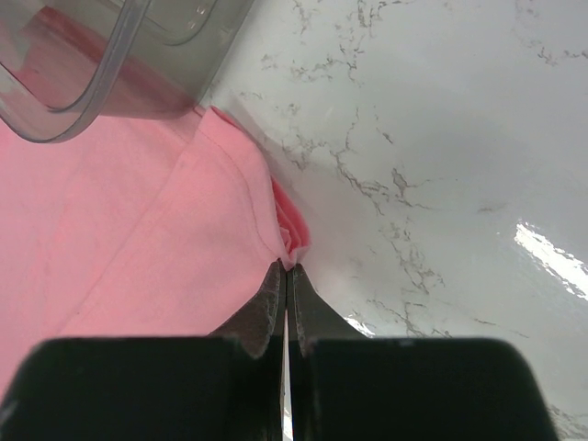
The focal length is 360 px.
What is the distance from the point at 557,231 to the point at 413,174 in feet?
0.203

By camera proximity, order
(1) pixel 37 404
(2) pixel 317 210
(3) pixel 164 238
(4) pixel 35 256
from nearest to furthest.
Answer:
(1) pixel 37 404 < (2) pixel 317 210 < (3) pixel 164 238 < (4) pixel 35 256

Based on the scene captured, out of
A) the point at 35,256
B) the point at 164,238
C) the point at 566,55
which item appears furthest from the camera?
the point at 35,256

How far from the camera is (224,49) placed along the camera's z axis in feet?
0.695

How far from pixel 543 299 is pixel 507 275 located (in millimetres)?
16

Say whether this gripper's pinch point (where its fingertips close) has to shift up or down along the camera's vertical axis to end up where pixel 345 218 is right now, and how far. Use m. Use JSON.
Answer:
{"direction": "up", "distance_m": 0.022}

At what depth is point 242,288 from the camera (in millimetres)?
202

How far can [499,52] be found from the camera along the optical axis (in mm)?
151

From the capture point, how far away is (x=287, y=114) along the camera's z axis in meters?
0.196

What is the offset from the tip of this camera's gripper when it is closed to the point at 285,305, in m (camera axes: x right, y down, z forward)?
(0.000, 0.004, -0.045)

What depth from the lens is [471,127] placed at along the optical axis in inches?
6.16

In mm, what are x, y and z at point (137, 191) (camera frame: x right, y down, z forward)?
(-102, -20, 236)

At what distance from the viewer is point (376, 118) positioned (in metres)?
0.175

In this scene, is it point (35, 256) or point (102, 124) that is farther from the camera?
point (35, 256)

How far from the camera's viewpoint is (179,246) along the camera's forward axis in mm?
218

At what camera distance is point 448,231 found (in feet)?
0.532

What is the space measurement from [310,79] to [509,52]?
0.091m

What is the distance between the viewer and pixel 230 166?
0.199m

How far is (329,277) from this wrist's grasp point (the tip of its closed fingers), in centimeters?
4.5

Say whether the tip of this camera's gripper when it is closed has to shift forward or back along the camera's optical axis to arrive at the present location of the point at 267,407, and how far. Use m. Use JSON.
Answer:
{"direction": "back", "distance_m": 0.090}

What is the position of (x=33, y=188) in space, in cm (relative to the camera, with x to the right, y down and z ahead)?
(-21.4, -2.7, 29.4)

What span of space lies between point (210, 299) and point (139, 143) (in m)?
0.113

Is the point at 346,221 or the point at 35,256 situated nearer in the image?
the point at 346,221

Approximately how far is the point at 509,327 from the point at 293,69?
16.3 centimetres

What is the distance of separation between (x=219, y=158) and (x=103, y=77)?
0.252 feet

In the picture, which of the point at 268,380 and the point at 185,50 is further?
the point at 185,50

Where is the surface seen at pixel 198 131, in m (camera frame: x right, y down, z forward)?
(-0.054, -0.052, 0.208)
